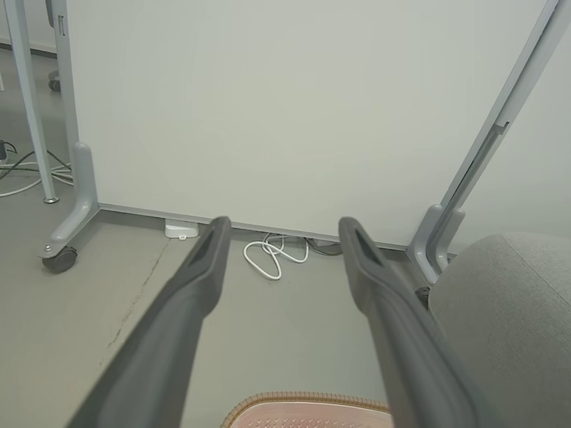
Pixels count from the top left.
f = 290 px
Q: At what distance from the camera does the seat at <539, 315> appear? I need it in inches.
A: 16.2 inches.
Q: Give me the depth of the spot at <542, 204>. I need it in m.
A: 0.837 metres.
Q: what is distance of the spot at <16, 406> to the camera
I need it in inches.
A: 17.9 inches.
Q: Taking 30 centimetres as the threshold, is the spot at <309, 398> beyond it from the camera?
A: Yes.
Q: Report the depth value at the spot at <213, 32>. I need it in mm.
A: 583 millimetres.
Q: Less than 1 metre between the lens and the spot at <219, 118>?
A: Yes.
